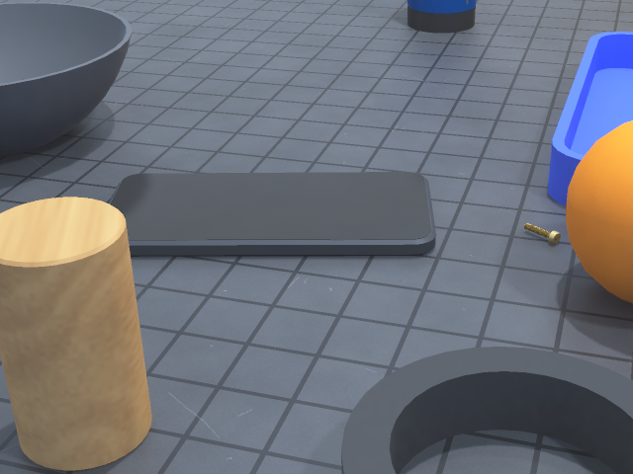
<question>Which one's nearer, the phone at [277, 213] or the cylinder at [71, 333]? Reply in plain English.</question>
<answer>the cylinder</answer>
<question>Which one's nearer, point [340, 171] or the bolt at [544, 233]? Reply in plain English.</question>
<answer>the bolt at [544, 233]</answer>
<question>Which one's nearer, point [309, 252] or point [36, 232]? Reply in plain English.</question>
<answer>point [36, 232]</answer>
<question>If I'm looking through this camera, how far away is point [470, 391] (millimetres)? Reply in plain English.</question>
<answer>Its depth is about 315 millimeters.</answer>
